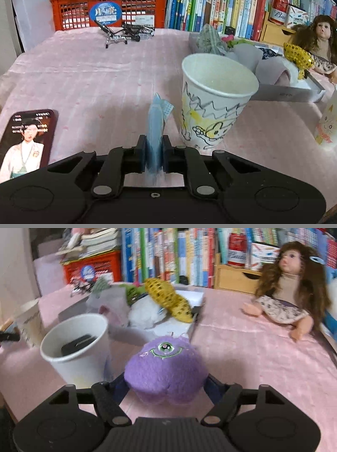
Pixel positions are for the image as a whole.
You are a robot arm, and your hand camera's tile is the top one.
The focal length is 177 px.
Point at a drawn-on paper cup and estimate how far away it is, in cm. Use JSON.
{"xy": [213, 99], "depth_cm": 13.7}
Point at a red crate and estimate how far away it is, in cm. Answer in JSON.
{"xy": [109, 10], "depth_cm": 49.0}
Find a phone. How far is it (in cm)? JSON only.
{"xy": [24, 144], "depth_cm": 16.2}
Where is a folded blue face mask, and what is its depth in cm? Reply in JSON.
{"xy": [156, 125], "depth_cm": 13.1}
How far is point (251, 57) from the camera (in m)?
0.30
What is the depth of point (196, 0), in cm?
51.1
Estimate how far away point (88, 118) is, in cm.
22.0
